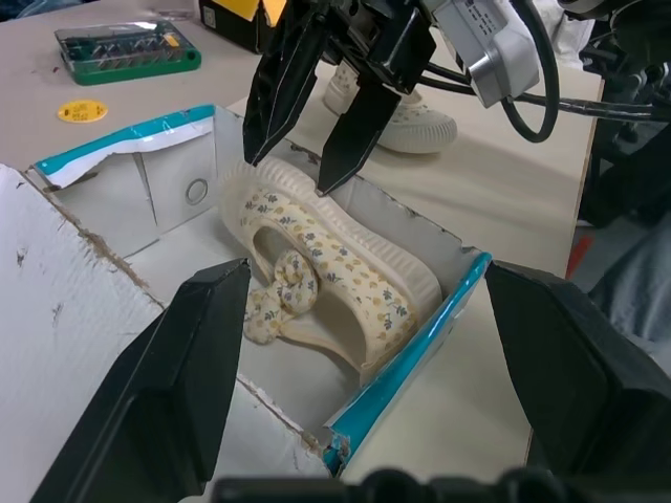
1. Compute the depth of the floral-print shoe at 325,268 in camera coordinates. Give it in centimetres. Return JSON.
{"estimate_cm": 22.7}
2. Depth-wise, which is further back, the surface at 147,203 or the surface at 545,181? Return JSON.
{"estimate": "surface at 545,181"}
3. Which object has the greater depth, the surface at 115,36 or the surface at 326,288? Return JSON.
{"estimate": "surface at 115,36"}
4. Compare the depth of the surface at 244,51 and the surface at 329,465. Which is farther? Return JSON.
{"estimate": "surface at 244,51"}
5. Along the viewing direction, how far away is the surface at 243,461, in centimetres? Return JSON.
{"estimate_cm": 14.0}
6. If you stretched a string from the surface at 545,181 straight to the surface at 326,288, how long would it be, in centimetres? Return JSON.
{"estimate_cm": 31.9}
